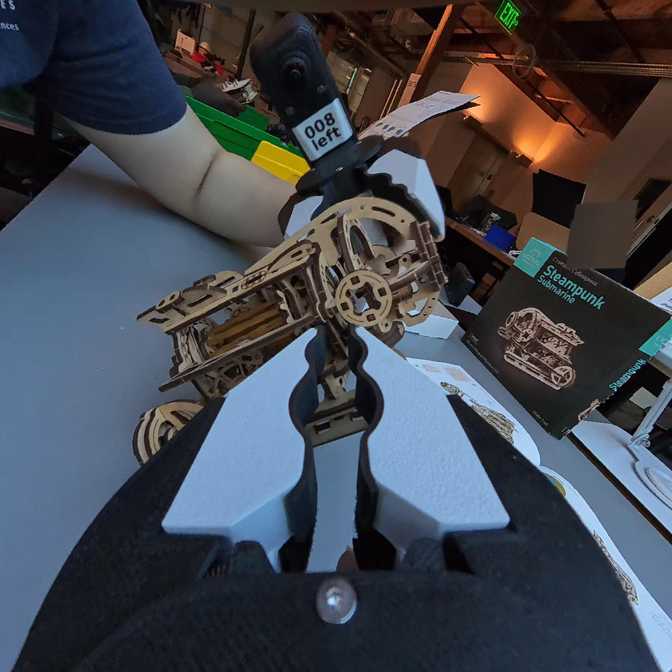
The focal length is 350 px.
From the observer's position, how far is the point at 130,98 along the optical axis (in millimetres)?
352

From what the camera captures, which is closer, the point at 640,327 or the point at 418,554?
the point at 418,554

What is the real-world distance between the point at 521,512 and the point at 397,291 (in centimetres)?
10.3

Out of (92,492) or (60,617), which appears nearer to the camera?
(60,617)

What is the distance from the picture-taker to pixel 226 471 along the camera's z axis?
0.073 metres

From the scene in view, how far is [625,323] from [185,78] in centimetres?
119.6

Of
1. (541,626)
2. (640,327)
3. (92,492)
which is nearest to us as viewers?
(541,626)

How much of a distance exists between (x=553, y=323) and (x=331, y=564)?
0.385 m

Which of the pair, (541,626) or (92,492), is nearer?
(541,626)

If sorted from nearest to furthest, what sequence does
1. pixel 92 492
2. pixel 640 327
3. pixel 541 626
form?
pixel 541 626, pixel 92 492, pixel 640 327

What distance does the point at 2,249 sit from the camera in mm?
276

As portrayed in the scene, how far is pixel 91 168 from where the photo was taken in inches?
19.12

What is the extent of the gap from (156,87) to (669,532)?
677 millimetres

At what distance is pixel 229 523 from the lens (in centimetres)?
6.2

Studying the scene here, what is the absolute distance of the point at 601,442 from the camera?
43.7cm

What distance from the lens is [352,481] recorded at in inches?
8.90

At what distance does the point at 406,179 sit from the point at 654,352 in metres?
0.325

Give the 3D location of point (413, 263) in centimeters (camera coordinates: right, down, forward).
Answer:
(3.4, -3.0, 15.1)

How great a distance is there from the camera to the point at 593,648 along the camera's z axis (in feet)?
0.148

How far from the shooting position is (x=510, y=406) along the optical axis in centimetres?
42.4

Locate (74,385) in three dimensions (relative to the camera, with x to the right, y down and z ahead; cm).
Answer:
(-15.1, 3.0, 20.3)

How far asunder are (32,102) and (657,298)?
48.75 inches

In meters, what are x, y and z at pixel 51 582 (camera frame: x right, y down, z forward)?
(-0.108, 0.094, 0.128)
